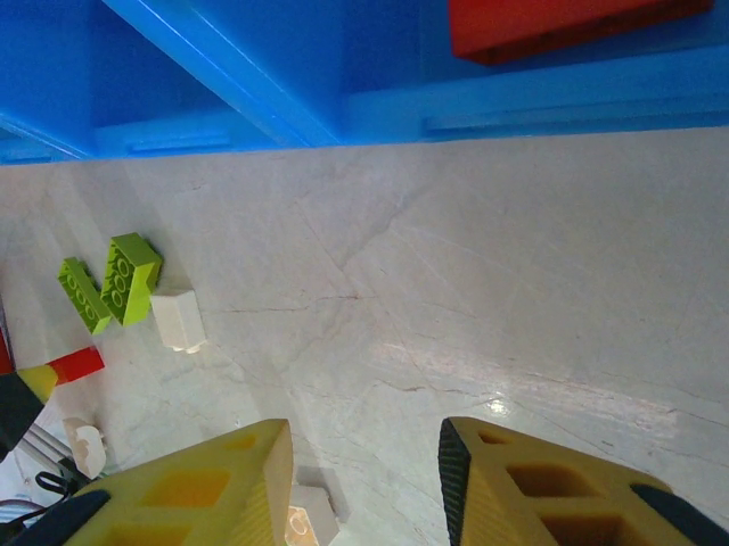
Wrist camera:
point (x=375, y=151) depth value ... 19.7 cm
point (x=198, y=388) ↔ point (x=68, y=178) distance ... 20.2 cm
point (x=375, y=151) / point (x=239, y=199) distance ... 9.5 cm
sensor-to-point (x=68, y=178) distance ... 36.1 cm
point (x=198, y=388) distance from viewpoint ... 33.8 cm
